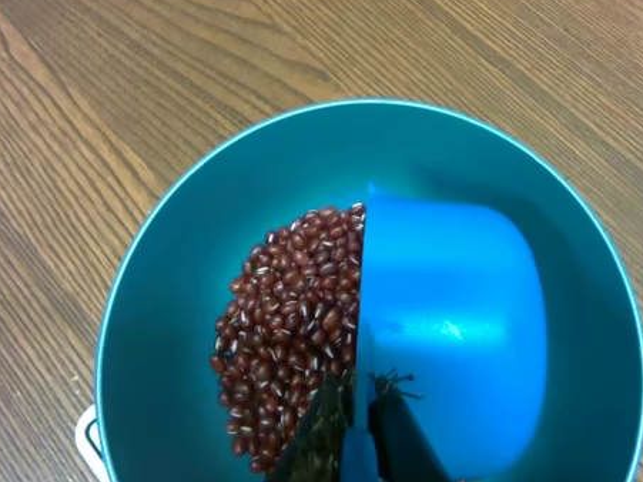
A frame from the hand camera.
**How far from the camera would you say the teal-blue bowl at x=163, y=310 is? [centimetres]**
17.1cm, roughly.

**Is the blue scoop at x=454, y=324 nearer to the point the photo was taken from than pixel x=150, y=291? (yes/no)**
Yes

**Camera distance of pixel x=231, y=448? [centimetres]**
18.4cm.

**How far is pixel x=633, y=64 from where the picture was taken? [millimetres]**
Depth: 275mm.

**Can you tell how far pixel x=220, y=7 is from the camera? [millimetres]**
It's 305mm away.

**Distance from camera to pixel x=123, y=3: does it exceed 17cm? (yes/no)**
Yes

